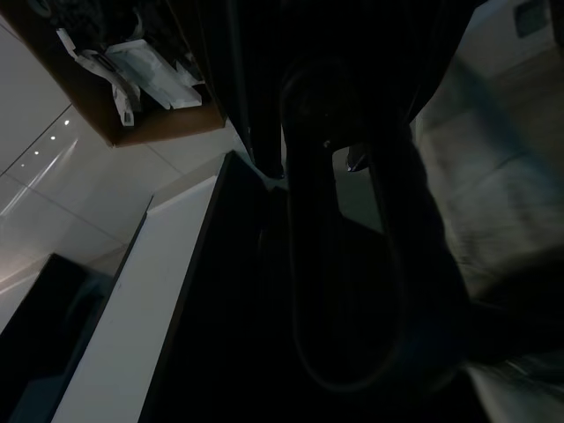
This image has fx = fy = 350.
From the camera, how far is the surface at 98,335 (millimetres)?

804 millimetres

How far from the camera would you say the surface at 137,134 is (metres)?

0.76 metres

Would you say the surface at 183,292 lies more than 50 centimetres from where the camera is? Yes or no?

yes

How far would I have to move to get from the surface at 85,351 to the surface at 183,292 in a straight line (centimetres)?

31 centimetres

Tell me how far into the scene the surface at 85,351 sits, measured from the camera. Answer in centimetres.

79 centimetres

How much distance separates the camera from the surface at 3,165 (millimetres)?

1020 millimetres

